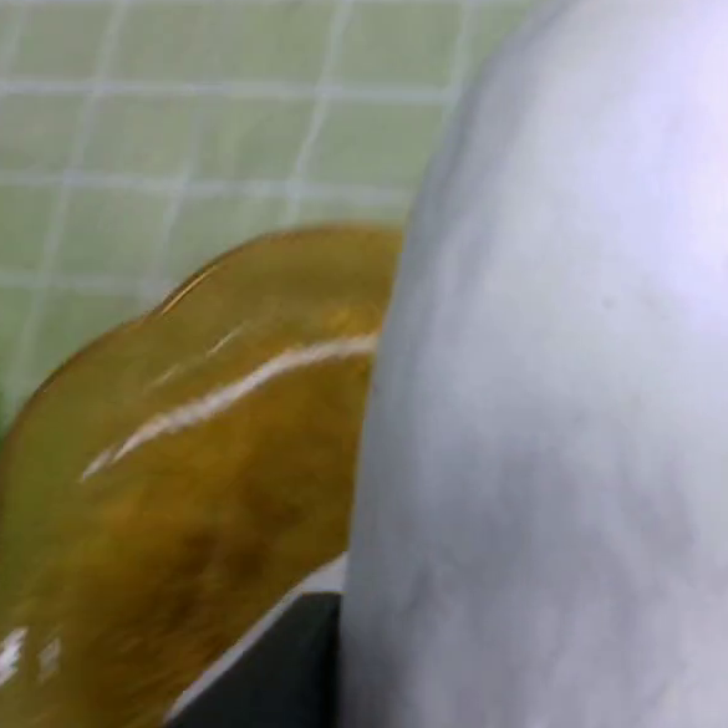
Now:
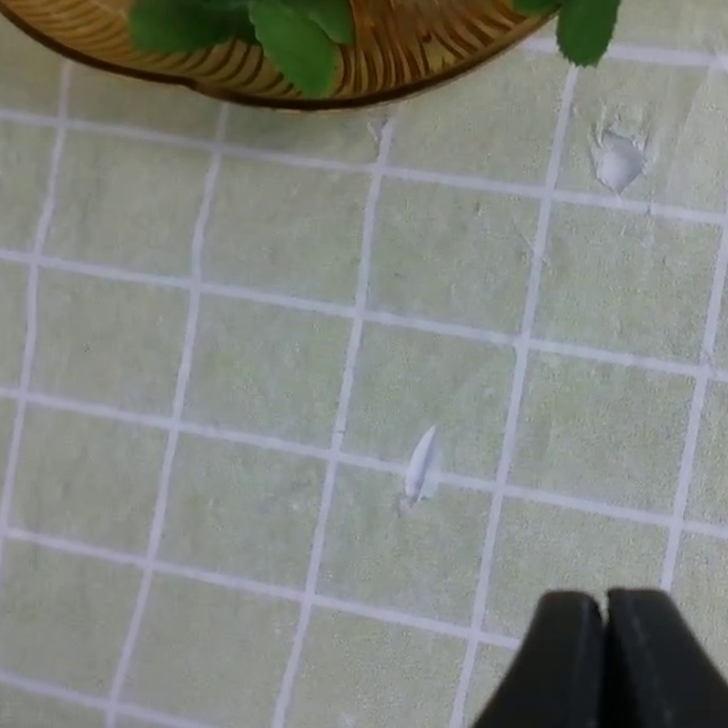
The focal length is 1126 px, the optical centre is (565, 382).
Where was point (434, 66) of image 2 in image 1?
out of view
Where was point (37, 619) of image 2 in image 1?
out of view
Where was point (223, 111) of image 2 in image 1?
out of view
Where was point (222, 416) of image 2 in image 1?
out of view
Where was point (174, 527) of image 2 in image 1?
out of view
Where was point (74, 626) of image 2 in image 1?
out of view
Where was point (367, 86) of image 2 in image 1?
out of view
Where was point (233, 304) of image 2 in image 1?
out of view
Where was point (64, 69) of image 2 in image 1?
out of view
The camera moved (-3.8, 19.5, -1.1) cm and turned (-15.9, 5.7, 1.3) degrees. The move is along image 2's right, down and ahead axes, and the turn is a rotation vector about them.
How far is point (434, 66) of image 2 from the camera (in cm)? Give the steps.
Match in image 1: out of view, so can't triangulate
Depth by eye ≈ 28.9 cm
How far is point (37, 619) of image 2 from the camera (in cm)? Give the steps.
Match in image 1: out of view, so can't triangulate
Depth by eye ≈ 32.9 cm
